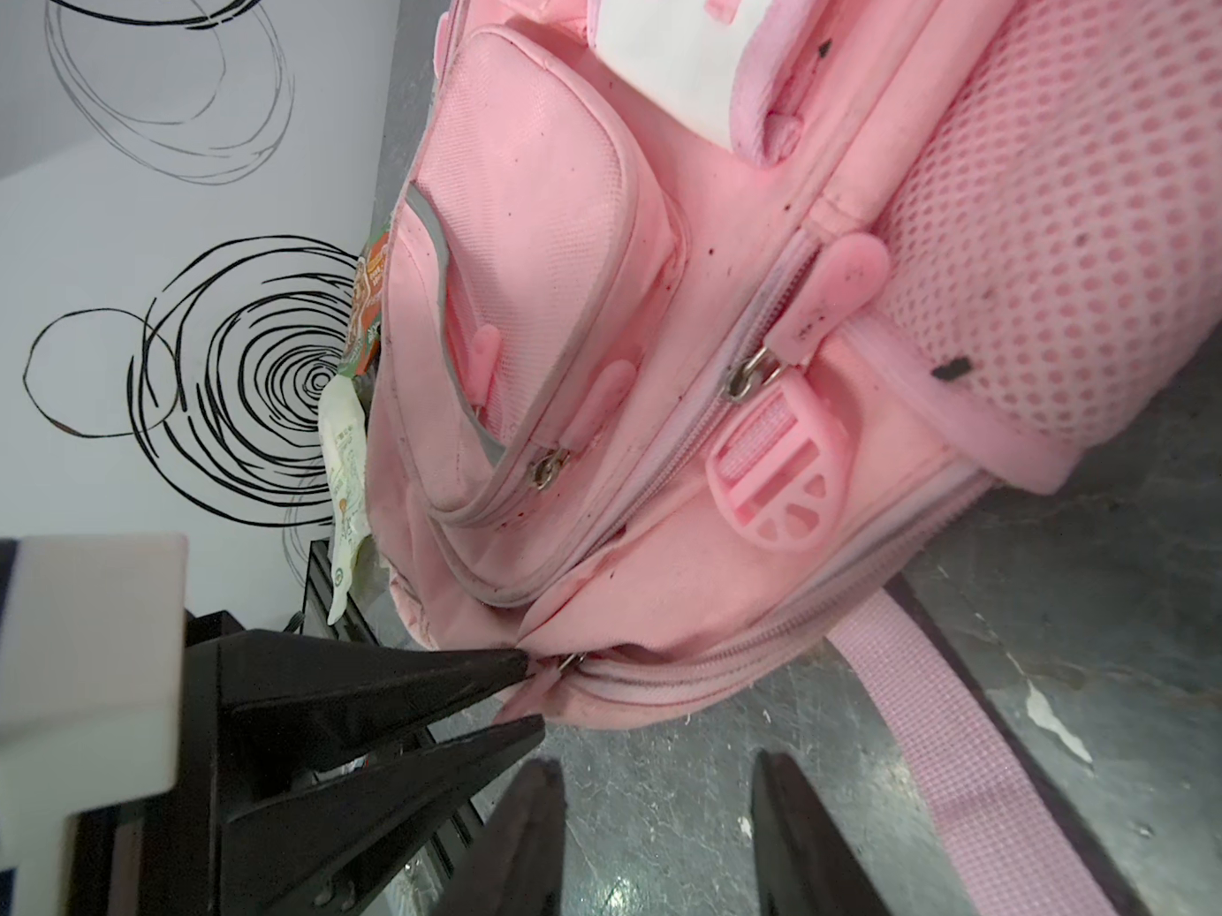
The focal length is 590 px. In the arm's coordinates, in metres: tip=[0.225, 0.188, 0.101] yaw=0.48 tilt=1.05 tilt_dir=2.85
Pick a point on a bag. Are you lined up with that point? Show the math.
Bag: at (846, 196)
Where the gripper would land if lowered vertically: (925, 698)
Offset right in the picture ≈ 0.022 m, after correcting for the viewing angle (in raw pixels, the point is left of the landing spot)
Offset up in the picture ≈ 0.098 m
Picture right, in the arm's axes = (cos(yaw), sin(yaw)) = (cos(0.48), sin(0.48)) = (0.887, 0.462)
Picture up, in the arm's axes = (-sin(yaw), cos(yaw)) = (-0.462, 0.887)
Move = offset right × picture right + offset up × picture up = 0.022 × (0.887, 0.462) + 0.098 × (-0.462, 0.887) = (-0.026, 0.097) m
Target = tip + move = (0.225, 0.188) + (-0.026, 0.097) = (0.199, 0.285) m
Distance to move = √((-0.026)² + 0.097²) = 0.100 m
Lined up (within 0.02 m)? 0.100 ≥ 0.02, so no
